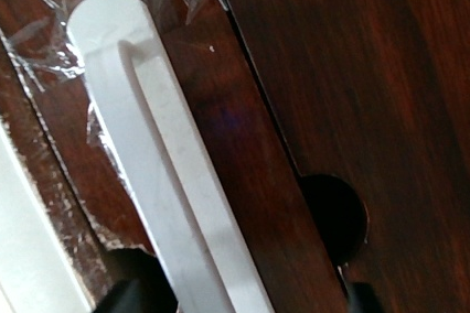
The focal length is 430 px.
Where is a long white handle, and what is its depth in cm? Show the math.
Location: (180, 217)
Opposite edges: (142, 218), (221, 185)
Size in pixels = √((221 - 142)² + (218 - 185)²) = 86 px
Real size ≈ 3.0 cm
Distance from the camera = focal length · real size / size in pixels = 430 · 3.0 / 86 = 15.0 cm
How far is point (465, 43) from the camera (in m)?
0.171
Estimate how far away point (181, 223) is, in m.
0.145
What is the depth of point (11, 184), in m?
0.162
